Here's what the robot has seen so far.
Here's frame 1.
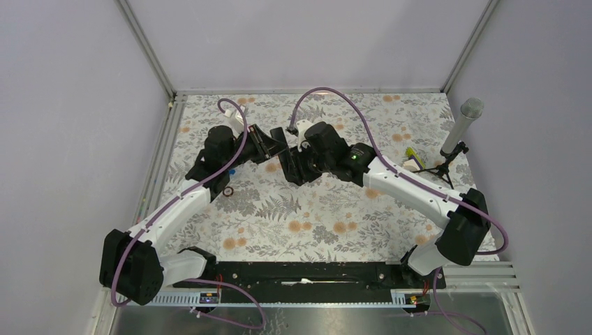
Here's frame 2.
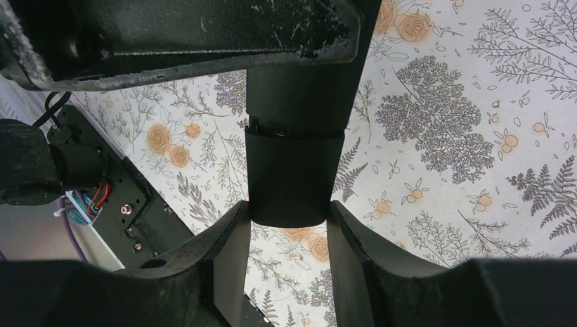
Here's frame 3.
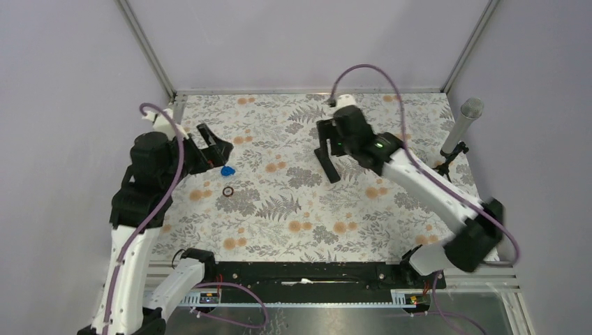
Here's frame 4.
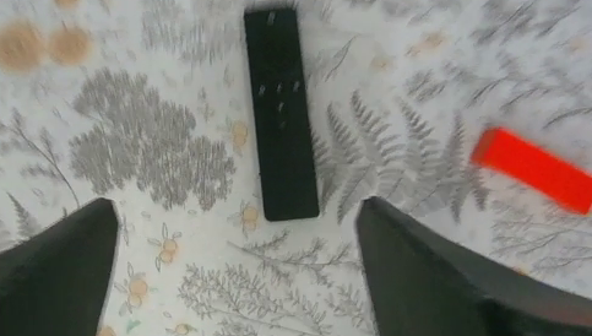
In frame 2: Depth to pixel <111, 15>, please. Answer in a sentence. Pixel <111, 15> appears at a camera distance of 0.077 meters.
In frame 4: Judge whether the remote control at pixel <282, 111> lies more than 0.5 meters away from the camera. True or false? False
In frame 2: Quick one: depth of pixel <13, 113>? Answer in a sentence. Pixel <13, 113> sits 0.493 meters from the camera.
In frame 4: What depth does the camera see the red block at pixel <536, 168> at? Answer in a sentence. The range from the camera to the red block at pixel <536, 168> is 0.357 meters.
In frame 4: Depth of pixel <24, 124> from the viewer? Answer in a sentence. By my estimate, pixel <24, 124> is 0.367 meters from the camera.
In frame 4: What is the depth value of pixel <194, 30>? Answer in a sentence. The range from the camera to pixel <194, 30> is 0.374 meters.
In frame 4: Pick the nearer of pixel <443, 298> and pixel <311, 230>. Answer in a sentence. Pixel <443, 298> and pixel <311, 230> differ in depth, and the closer of them is pixel <443, 298>.
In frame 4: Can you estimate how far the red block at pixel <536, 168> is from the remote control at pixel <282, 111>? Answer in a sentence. Going straight from the remote control at pixel <282, 111> to the red block at pixel <536, 168> covers 0.167 meters.
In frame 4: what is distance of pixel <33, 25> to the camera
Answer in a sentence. Pixel <33, 25> lies at roughly 0.369 meters from the camera.
